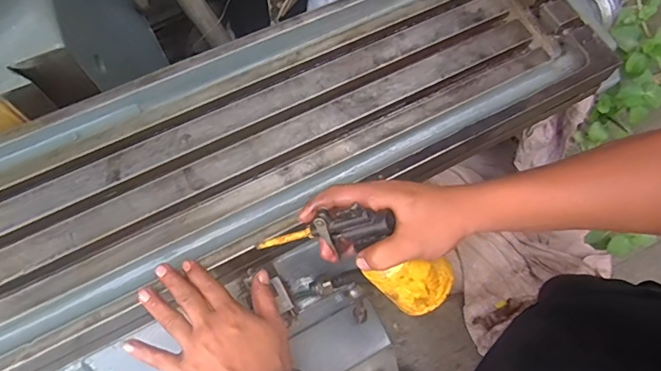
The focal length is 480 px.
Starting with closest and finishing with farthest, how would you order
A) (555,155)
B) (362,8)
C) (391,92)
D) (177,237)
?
(177,237), (391,92), (362,8), (555,155)

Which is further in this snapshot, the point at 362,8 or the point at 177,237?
the point at 362,8

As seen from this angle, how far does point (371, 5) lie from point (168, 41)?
1.414m

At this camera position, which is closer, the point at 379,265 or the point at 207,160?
the point at 379,265

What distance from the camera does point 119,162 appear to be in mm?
535

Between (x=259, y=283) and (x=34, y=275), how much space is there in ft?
0.743

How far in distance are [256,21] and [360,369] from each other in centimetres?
113.3

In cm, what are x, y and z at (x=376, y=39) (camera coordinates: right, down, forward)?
(6.1, -19.5, 63.5)

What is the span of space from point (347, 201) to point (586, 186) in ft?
0.615

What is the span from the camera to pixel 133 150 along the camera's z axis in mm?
539

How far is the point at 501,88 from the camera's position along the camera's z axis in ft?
1.894

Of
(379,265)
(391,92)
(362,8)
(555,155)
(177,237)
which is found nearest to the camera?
(379,265)

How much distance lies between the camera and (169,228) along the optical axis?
507 mm

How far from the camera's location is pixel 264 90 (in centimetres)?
56.7

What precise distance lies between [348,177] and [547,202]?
0.737ft

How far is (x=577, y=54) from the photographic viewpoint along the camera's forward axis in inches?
23.84

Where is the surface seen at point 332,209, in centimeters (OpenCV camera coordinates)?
(0.2, 2.0, 41.9)

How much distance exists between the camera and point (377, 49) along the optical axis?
1.960 ft

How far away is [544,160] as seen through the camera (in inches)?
45.03

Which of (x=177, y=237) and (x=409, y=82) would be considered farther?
(x=409, y=82)

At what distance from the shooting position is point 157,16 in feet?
5.779

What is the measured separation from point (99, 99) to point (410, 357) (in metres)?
1.080

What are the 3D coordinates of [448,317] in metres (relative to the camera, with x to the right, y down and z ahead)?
(0.334, 0.372, 1.352)
